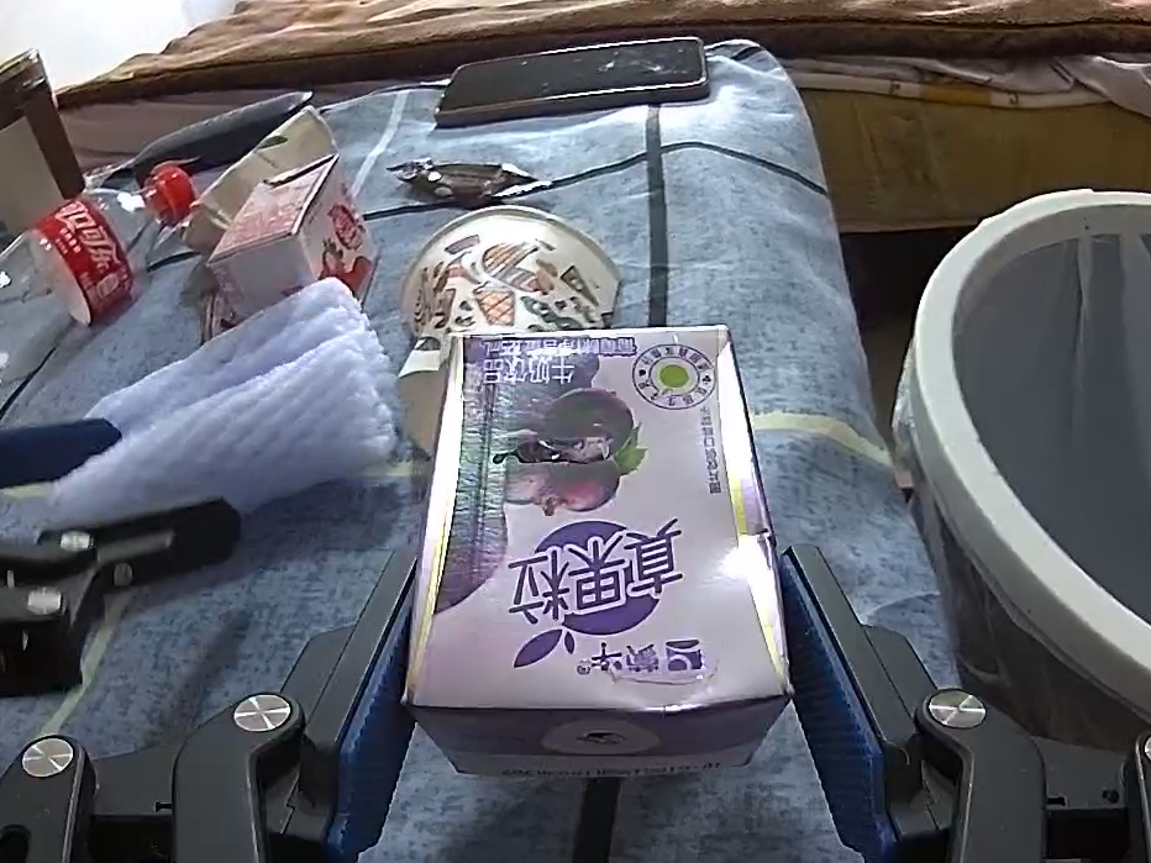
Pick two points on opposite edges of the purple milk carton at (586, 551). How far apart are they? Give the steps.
Physical size ≈ 5.0 cm
Edges: (418, 558), (771, 544)
Size in the image = √((771 − 418)² + (558 − 544)²) = 353 px
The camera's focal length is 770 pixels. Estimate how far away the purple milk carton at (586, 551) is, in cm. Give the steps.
Distance = focal length × physical size / size in the image = 770 × 5.0 / 353 = 10.9 cm
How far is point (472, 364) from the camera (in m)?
0.13
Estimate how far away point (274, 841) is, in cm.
6.2
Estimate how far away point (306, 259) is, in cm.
24.1
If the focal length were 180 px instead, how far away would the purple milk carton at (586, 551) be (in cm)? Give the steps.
Distance = focal length × physical size / size in the image = 180 × 5.0 / 353 = 2.5 cm
